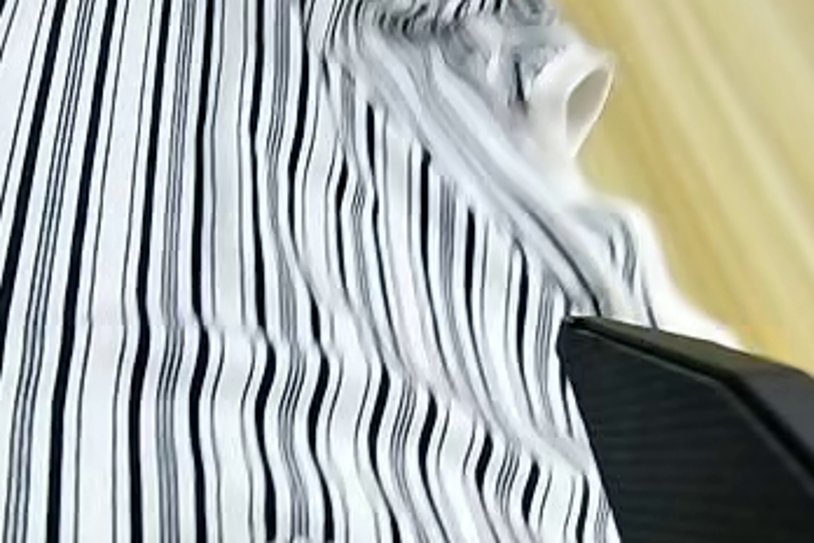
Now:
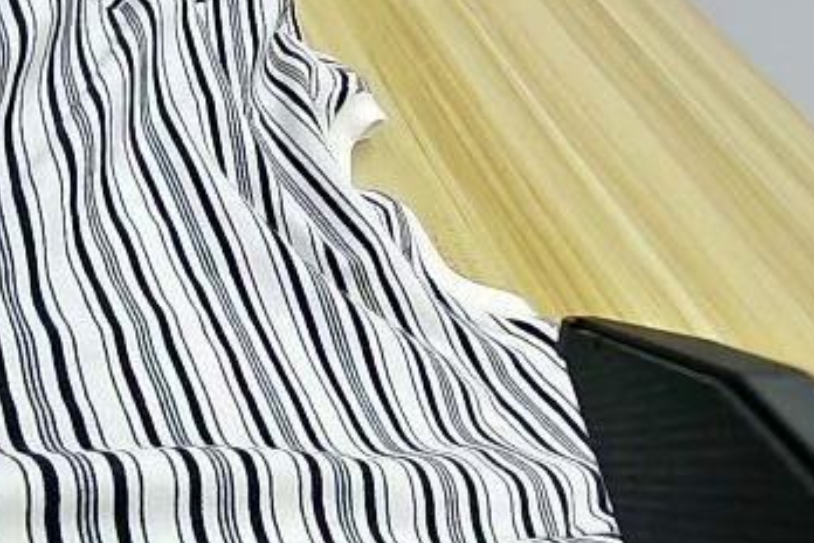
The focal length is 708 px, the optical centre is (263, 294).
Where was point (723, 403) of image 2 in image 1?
on the gripper
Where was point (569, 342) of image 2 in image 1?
on the gripper
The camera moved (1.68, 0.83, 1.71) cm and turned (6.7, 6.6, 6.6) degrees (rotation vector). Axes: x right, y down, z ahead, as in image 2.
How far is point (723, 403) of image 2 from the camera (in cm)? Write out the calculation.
Match in image 1: it moves with the camera, so can't triangulate
Depth by eye ≈ 6.6 cm
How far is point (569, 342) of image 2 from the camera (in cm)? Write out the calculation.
Match in image 1: it moves with the camera, so can't triangulate
Depth by eye ≈ 9.8 cm
